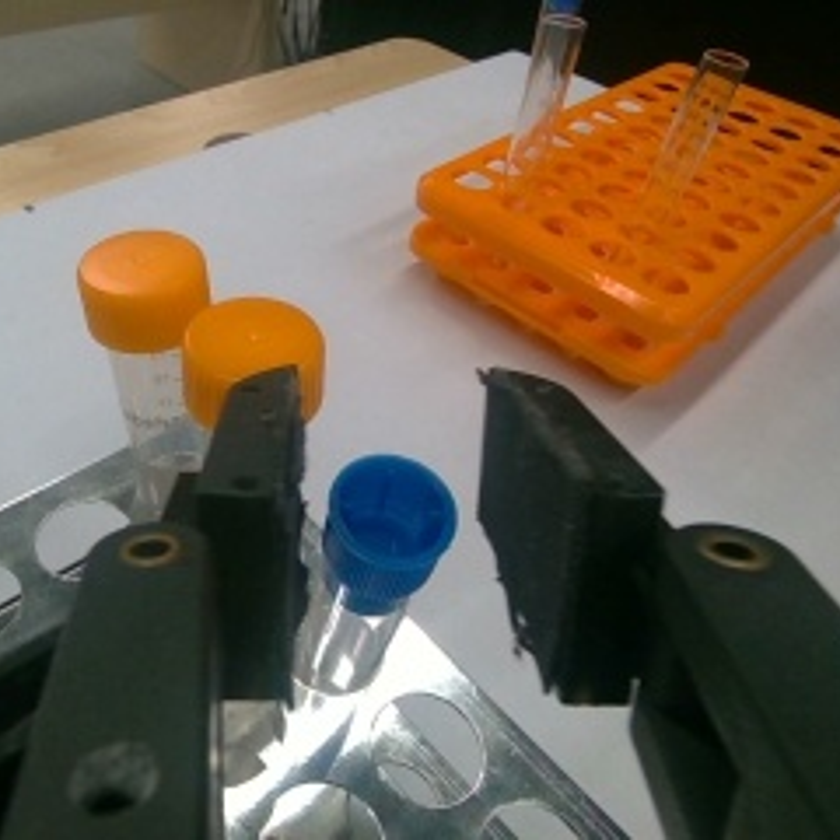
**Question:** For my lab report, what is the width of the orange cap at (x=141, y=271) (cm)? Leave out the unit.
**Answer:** 1.9

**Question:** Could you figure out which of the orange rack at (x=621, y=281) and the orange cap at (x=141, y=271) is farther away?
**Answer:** orange rack

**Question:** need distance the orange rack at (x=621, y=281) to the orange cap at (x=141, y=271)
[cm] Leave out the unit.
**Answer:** 20.9

